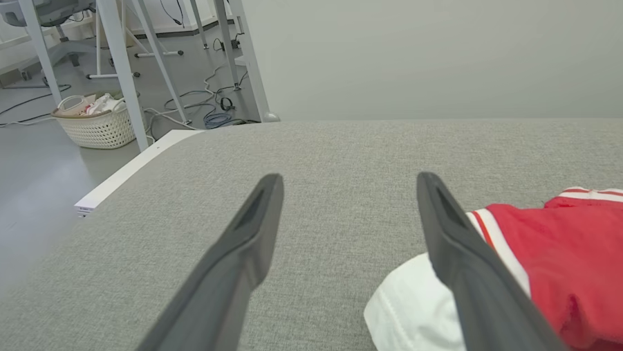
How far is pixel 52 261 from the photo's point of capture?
31.8 centimetres

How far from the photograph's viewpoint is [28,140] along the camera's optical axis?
1566 millimetres

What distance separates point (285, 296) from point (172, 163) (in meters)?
0.271

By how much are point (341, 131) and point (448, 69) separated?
0.294 m

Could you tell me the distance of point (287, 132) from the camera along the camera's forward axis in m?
0.439

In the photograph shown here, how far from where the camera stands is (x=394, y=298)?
0.174m

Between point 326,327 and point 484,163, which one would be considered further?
point 484,163

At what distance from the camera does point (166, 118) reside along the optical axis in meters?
1.498

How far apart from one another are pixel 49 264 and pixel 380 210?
11.82 inches

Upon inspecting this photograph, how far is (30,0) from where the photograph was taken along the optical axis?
1299 millimetres

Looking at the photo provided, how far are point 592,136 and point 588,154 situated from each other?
0.041 meters

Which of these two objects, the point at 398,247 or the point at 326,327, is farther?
the point at 398,247

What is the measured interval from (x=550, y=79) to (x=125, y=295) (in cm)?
64.7

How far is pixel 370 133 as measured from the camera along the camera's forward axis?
0.392 m

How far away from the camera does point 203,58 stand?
2.268 m

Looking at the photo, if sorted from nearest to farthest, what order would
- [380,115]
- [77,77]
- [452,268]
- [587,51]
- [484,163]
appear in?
1. [452,268]
2. [484,163]
3. [587,51]
4. [380,115]
5. [77,77]

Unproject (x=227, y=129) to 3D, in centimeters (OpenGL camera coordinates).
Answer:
(-12.0, 6.7, -49.4)

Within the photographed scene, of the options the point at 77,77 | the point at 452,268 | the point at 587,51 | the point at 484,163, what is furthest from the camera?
the point at 77,77

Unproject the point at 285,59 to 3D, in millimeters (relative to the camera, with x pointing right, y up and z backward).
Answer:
(-52, 236, -677)

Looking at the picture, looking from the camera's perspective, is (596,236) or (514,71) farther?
(514,71)

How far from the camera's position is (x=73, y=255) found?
314mm

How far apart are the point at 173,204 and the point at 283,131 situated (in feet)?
0.537

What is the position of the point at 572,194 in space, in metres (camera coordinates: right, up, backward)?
(0.192, -0.014, -0.232)
